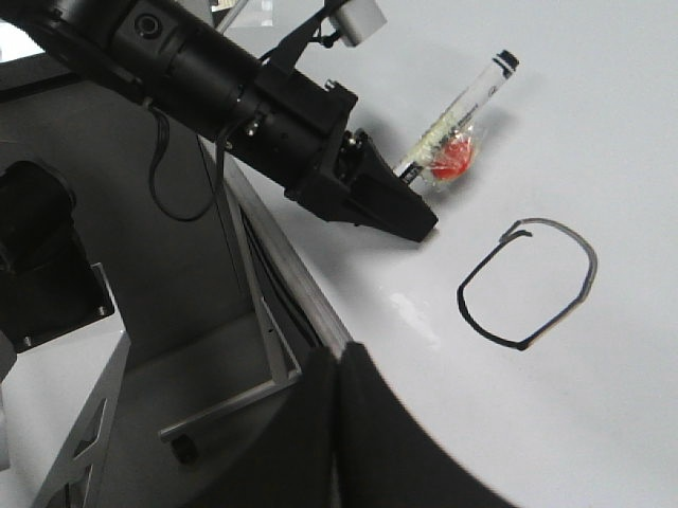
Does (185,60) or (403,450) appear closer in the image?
(403,450)

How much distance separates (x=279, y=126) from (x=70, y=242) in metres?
0.293

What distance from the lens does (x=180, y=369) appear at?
1437 millimetres

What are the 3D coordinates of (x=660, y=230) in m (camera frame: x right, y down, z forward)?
(0.159, -0.006, 0.263)

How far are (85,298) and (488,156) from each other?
397mm

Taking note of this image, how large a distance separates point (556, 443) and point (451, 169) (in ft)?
0.527

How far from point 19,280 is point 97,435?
0.590ft

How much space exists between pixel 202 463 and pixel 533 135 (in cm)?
118.7

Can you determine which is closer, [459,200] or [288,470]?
[288,470]

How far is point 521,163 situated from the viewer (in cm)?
32.5

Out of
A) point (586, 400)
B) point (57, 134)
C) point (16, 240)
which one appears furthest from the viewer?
point (57, 134)

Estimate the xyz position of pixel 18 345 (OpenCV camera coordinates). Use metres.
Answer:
(-0.308, 0.098, 0.497)

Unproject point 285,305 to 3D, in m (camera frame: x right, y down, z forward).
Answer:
(-0.054, 0.059, 0.485)

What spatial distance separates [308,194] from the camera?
0.872 ft

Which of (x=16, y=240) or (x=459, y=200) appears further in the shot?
(x=16, y=240)

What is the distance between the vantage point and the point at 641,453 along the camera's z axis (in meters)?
0.238

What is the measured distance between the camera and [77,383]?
1.643 feet

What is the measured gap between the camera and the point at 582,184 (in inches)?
11.66

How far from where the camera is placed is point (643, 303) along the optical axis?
0.845 feet

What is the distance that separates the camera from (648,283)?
0.259 metres

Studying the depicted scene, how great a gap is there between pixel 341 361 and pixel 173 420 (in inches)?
54.19

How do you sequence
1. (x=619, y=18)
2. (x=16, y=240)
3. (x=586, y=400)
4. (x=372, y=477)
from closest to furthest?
(x=372, y=477) < (x=586, y=400) < (x=619, y=18) < (x=16, y=240)

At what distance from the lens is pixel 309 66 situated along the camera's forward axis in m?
0.506
